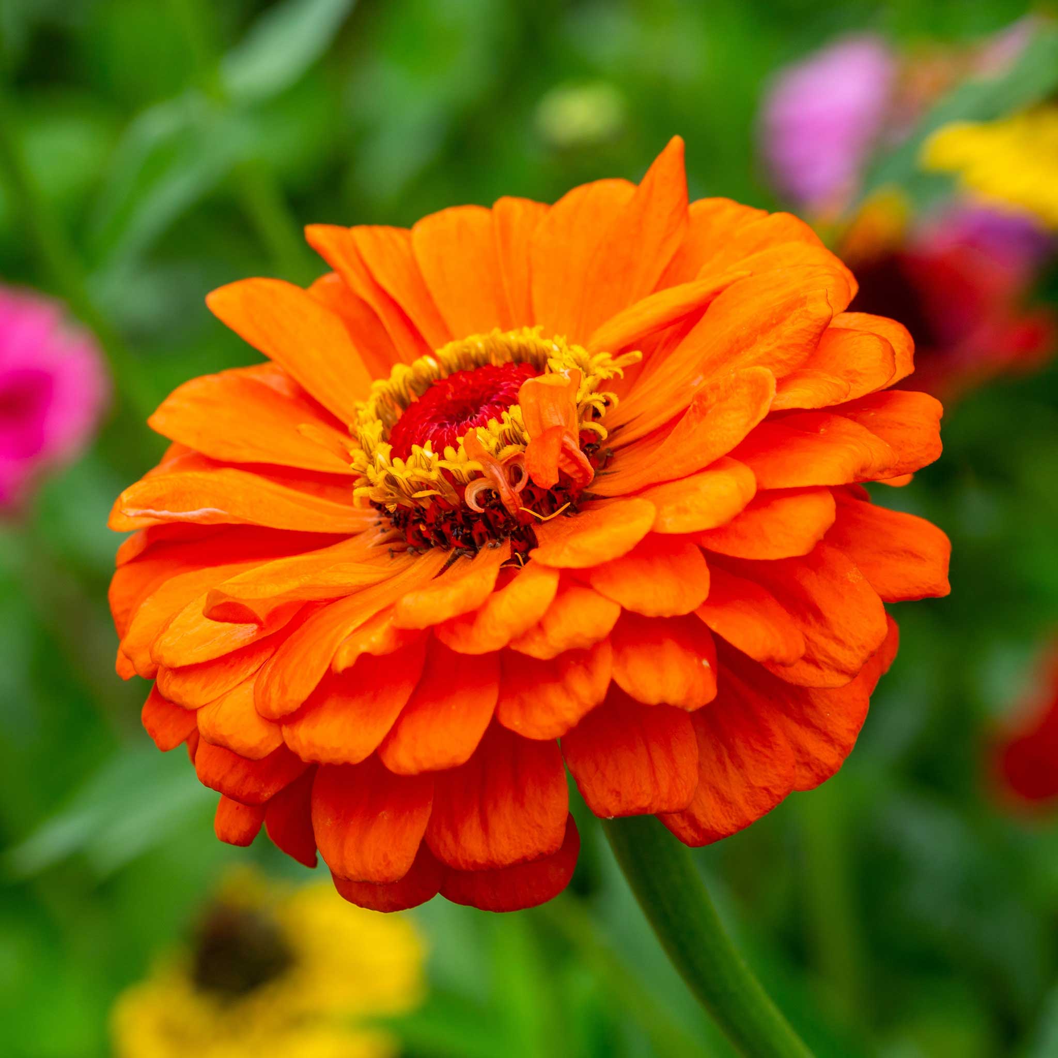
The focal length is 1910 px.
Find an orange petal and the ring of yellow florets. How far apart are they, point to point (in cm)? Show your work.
Orange petal: at (235, 502), depth: about 16.0 cm
Ring of yellow florets: at (495, 437), depth: about 16.5 cm
Offset across the image: about 2.2 cm
Depth offset = 16.5 - 16.0 = 0.5 cm
Distance = sqrt(offset across the image^2 + depth offset^2) = sqrt(2.2^2 + 0.5^2) = 2.3 cm
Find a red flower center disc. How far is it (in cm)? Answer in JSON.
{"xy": [458, 406], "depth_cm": 17.1}
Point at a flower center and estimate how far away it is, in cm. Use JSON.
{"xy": [483, 437], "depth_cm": 16.4}
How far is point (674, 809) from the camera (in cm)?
13.8
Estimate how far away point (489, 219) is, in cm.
17.7
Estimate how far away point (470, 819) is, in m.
0.141
